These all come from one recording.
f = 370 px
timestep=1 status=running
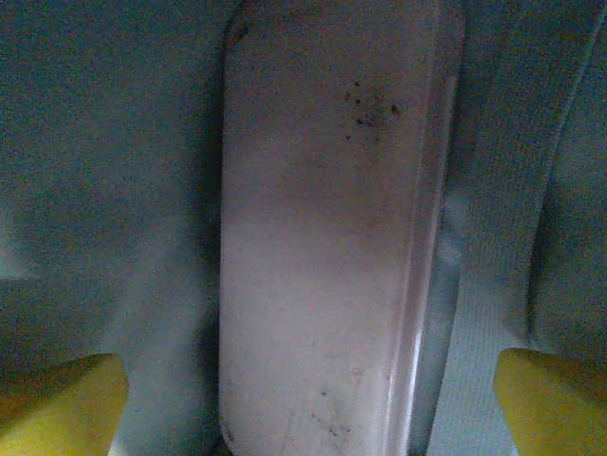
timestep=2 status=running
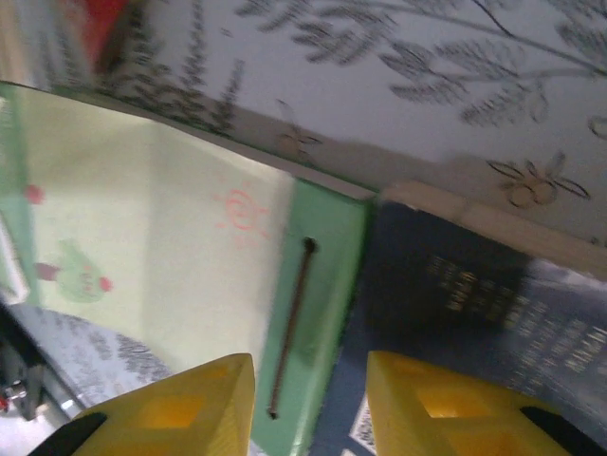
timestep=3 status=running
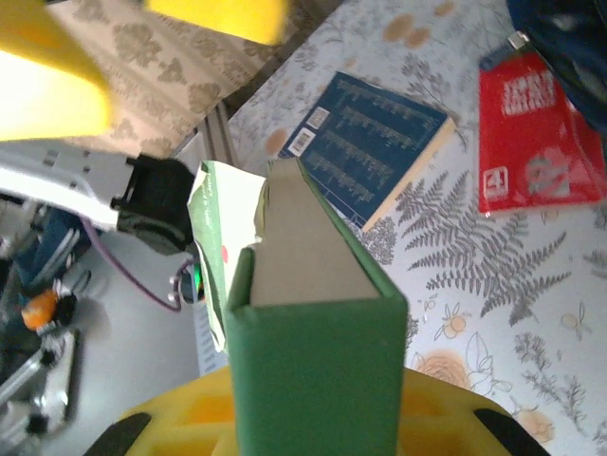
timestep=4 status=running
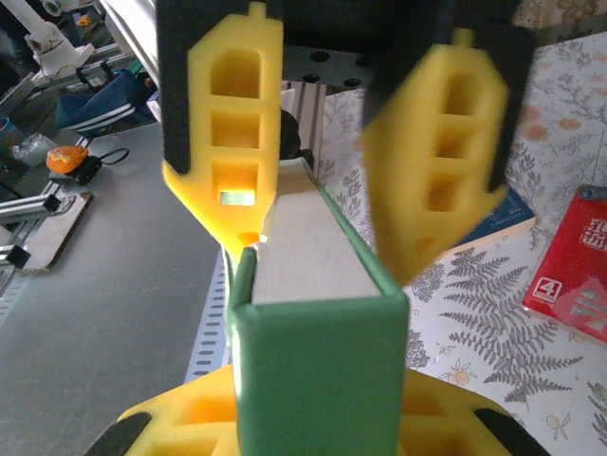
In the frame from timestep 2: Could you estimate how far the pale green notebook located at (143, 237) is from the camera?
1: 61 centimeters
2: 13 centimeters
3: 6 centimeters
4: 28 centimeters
2
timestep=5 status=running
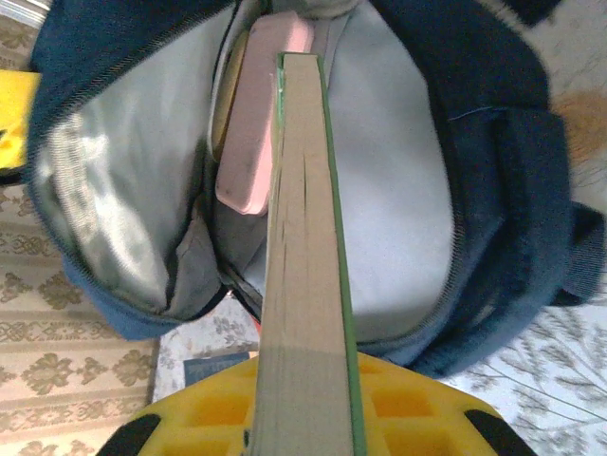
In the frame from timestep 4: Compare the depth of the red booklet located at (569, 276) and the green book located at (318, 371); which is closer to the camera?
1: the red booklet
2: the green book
2
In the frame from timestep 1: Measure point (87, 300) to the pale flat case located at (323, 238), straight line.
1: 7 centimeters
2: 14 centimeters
1
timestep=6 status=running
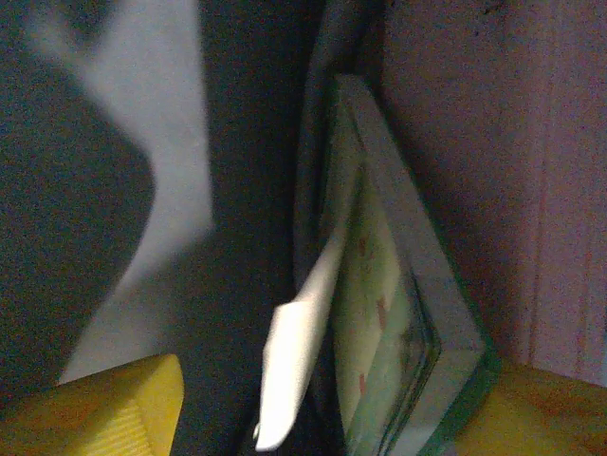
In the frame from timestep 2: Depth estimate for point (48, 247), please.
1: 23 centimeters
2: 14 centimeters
2
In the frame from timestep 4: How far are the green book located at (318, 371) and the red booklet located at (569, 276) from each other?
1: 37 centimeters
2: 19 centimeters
1
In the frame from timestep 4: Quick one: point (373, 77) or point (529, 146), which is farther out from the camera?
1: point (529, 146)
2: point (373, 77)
1
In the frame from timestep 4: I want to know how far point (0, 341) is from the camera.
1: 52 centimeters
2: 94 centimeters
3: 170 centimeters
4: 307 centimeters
1
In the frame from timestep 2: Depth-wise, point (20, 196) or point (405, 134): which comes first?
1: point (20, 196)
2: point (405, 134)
2
